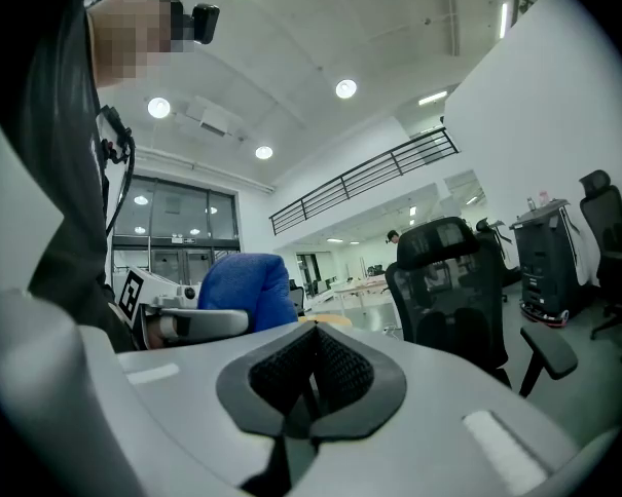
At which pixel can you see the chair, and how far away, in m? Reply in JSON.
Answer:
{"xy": [450, 298], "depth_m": 0.497}

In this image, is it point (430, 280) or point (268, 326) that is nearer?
point (268, 326)

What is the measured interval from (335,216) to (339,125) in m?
2.898

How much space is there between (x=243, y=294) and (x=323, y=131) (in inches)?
215.65

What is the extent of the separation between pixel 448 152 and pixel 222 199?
21.551 ft

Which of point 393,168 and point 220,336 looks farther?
point 393,168

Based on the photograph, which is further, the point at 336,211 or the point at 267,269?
the point at 336,211

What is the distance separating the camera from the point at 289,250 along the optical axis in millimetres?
5852

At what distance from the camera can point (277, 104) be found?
3.135 m

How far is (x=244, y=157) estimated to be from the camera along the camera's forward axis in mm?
4558

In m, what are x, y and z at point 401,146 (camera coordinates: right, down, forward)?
(2.272, -2.594, 3.128)

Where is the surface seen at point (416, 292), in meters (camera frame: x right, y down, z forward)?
(0.485, 0.206, 0.616)

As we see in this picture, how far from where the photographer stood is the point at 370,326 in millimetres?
2527

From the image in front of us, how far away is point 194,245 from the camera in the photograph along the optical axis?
11.871ft

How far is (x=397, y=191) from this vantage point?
3.267 metres

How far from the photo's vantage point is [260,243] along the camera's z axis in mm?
4978

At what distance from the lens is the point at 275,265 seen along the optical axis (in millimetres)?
170

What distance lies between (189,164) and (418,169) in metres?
5.958
